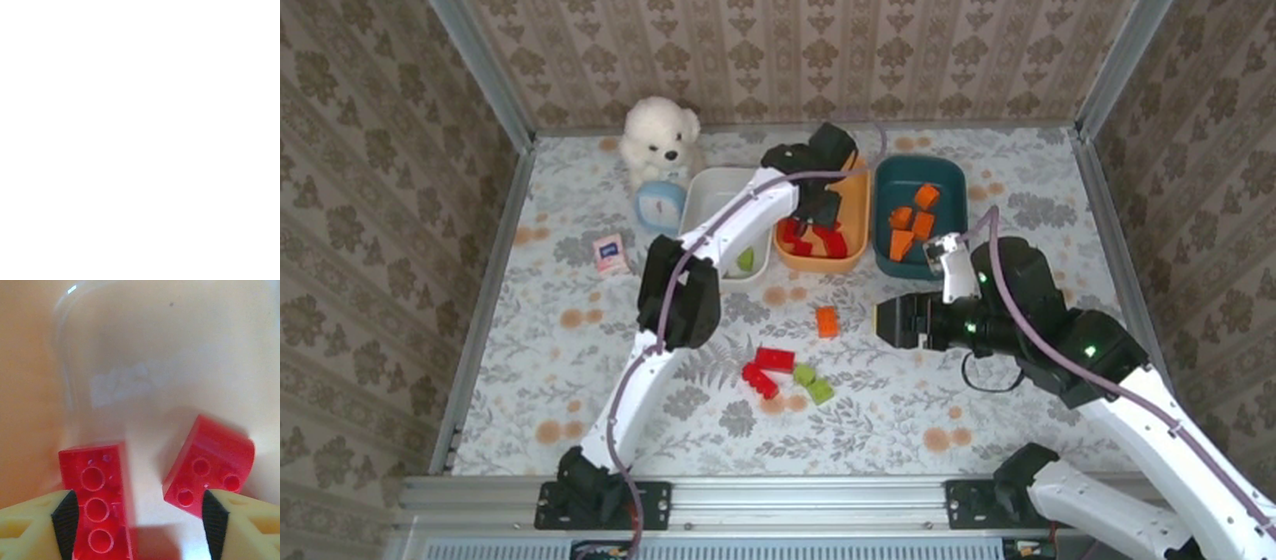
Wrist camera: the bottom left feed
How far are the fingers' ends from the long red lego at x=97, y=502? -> I'd put it at 0.034 m.
